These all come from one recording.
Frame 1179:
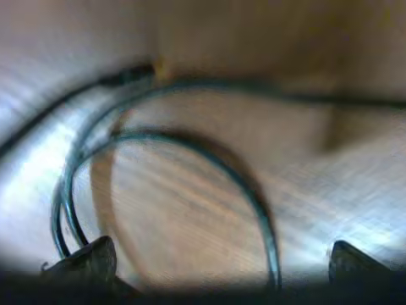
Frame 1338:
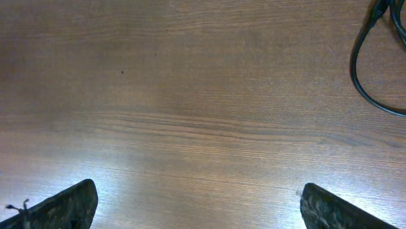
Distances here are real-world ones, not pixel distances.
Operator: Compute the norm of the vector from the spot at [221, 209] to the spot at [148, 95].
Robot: approximately 22.7 centimetres
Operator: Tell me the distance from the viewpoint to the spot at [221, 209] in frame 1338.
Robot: approximately 34.4 centimetres
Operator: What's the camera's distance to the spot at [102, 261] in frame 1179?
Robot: approximately 8.7 centimetres
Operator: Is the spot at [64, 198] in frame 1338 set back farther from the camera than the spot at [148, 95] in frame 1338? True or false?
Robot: false
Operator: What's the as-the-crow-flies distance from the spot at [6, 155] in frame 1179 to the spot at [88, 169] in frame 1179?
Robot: approximately 7.3 centimetres
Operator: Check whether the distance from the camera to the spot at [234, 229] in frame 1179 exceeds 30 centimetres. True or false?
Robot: false
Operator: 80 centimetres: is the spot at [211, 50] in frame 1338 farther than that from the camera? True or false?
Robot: false
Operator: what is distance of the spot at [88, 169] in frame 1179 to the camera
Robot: approximately 18.0 centimetres
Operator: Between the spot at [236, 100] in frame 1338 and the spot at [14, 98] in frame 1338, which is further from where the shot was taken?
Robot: the spot at [14, 98] in frame 1338
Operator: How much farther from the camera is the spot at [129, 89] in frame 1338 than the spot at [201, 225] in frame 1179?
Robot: 21.7 centimetres
